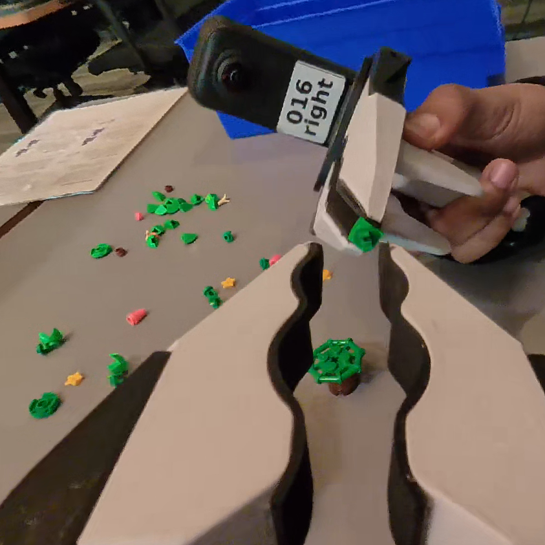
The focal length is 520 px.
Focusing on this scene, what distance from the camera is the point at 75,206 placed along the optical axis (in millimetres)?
551

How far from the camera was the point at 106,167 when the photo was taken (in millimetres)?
603

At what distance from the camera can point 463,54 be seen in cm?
44.3

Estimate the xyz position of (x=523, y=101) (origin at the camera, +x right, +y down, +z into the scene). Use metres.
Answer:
(0.133, -0.088, 0.258)

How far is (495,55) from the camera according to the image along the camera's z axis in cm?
43.5

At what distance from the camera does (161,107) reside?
72.3 centimetres

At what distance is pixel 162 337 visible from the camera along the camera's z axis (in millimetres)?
341

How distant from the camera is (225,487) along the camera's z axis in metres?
0.071

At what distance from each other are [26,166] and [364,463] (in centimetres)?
60.0

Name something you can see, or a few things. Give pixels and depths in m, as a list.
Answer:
- blue bin (370, 15): 0.441 m
- paper sheet (61, 156): 0.676 m

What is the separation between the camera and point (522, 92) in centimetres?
26.0

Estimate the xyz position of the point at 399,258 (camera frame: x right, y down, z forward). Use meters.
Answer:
(0.032, -0.003, 0.123)
